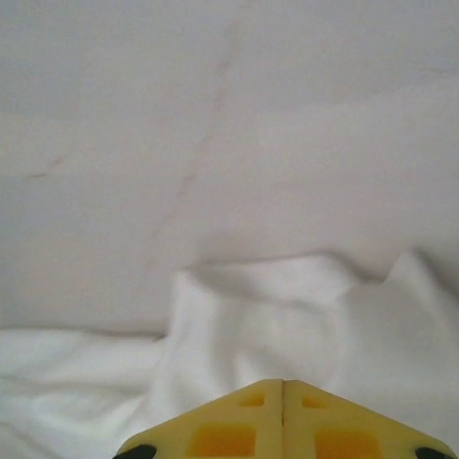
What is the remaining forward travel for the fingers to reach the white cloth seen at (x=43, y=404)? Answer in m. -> 0.190
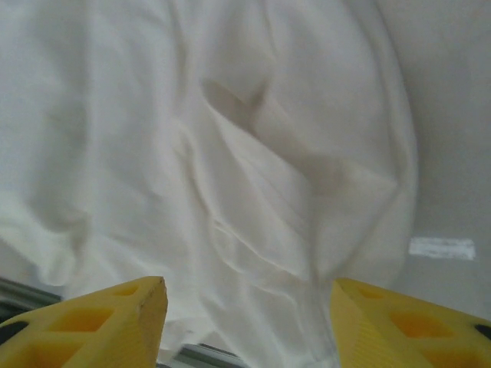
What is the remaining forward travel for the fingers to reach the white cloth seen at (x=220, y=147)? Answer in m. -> 0.079
